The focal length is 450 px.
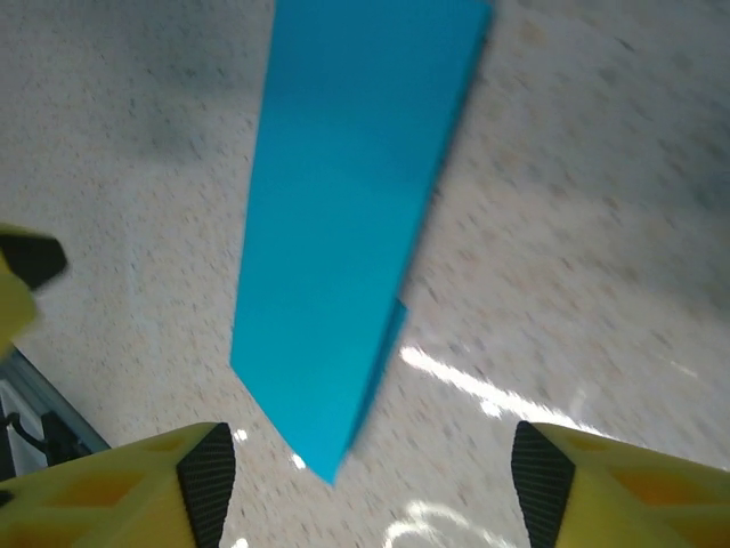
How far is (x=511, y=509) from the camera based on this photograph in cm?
15.9

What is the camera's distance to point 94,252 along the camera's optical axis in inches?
13.32

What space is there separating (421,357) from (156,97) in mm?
202

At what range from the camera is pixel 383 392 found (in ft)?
0.607

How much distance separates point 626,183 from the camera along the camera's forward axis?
0.117 metres

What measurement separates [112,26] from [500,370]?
0.929ft

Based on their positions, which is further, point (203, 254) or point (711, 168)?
point (203, 254)

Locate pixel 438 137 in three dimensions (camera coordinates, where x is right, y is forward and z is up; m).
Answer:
(0.024, 0.146, 0.046)

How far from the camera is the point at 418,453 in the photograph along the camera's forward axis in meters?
0.181

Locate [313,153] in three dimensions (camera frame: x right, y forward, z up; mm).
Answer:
(-22, 182, 51)

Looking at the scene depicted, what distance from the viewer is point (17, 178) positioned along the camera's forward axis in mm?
412

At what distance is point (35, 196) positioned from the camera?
0.392m

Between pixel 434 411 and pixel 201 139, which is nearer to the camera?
pixel 434 411

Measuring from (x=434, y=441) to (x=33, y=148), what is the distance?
0.404 m

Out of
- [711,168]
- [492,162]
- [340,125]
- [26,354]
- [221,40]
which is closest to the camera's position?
[711,168]

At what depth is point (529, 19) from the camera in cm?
12.3

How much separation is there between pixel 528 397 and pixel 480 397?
1.7cm

